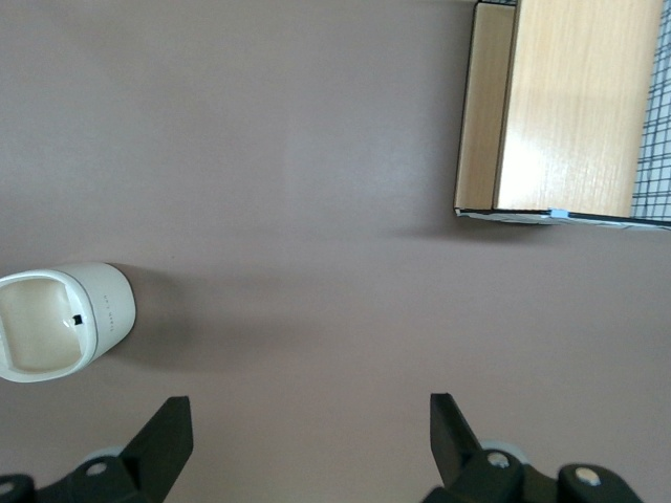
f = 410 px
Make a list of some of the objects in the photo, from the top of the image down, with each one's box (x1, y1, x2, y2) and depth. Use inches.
- light wooden box: [455, 0, 665, 226]; 16.7 in
- white plastic container: [0, 263, 135, 382]; 21.1 in

